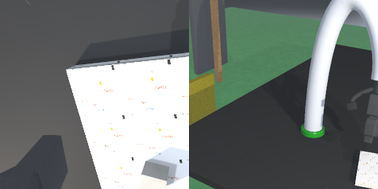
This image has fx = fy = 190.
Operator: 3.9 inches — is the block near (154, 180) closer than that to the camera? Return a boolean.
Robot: false
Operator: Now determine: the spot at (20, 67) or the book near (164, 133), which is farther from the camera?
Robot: The spot at (20, 67) is the more distant one.
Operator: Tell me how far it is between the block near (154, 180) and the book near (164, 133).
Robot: About 2 inches.
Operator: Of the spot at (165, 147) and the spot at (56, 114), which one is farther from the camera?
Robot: The spot at (56, 114) is farther.
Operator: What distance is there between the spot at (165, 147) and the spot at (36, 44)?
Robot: I'd say 7 inches.
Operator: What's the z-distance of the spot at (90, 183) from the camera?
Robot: It's roughly 12 inches from the lens.
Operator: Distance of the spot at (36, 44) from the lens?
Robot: Roughly 9 inches from the viewpoint.
